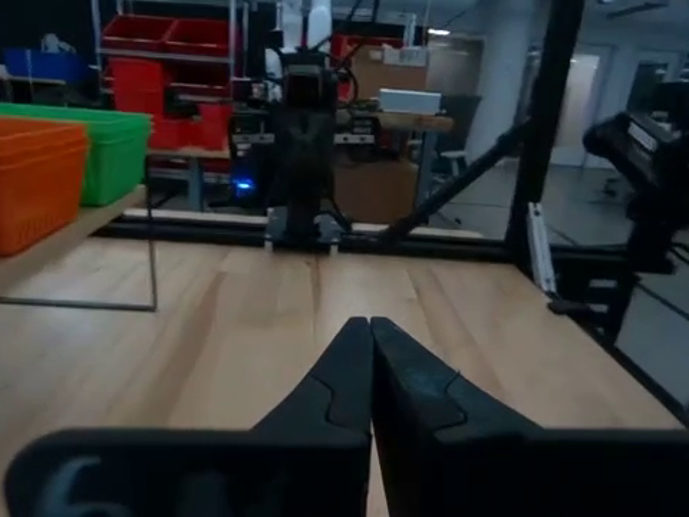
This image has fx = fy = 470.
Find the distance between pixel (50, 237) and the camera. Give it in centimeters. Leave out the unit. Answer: 31.9
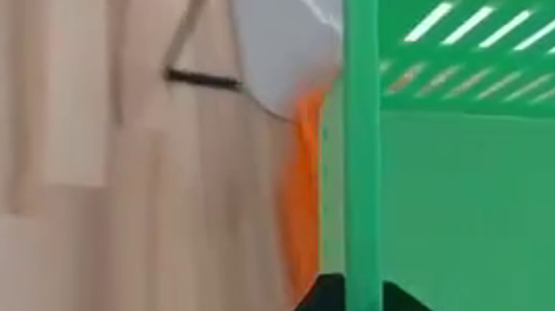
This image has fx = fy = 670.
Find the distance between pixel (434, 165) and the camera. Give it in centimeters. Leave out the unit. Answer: 18.4
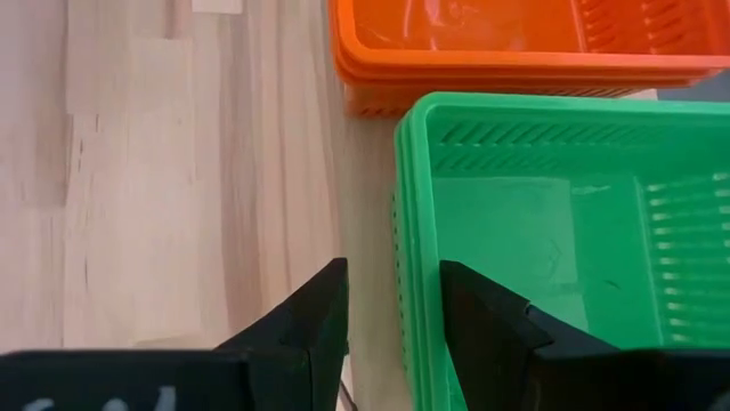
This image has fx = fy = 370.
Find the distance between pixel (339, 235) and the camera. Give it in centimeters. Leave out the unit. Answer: 31.8
